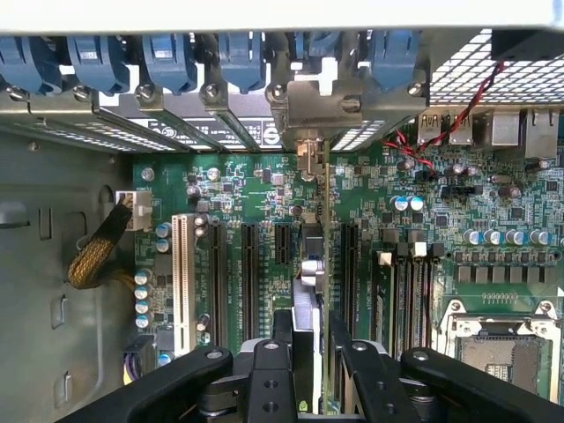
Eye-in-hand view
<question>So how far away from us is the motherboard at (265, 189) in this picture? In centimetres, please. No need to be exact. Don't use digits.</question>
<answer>Twenty-two centimetres.</answer>
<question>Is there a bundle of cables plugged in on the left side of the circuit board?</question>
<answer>Yes, there is.</answer>
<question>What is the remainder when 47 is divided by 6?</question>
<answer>The remainder is 5.</answer>
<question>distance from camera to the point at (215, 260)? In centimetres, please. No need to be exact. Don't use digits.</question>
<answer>Twenty-one centimetres.</answer>
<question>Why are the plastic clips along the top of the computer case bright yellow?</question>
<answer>The plastic clips along the top are blue, not yellow.</answer>
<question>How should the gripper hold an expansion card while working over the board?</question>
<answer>By its edges, gently and straight.</answer>
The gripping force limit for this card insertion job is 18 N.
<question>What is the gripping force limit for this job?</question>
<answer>The gripping force limit is 18 N.</answer>
